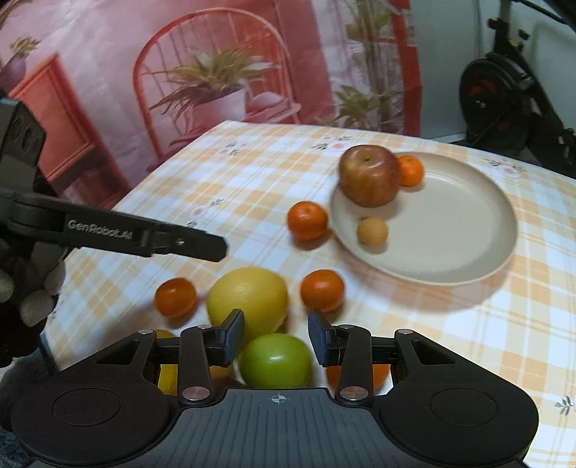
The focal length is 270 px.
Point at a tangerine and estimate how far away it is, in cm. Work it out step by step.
Pixel: (323, 288)
Edge pixels: (300, 290), (344, 290)
Apparent size = 344 − 300 = 44 px
True size ≈ 3.3 cm
Depth = focal length × true size / apparent size = 270 × 3.3 / 44 = 20.2 cm
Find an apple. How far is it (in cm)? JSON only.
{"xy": [369, 169], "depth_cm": 23.1}
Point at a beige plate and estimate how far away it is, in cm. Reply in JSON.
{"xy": [453, 228], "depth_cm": 22.2}
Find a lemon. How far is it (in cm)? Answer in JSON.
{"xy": [255, 289], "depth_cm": 16.0}
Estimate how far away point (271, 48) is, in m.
0.556
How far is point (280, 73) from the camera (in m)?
0.613
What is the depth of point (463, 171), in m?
0.247
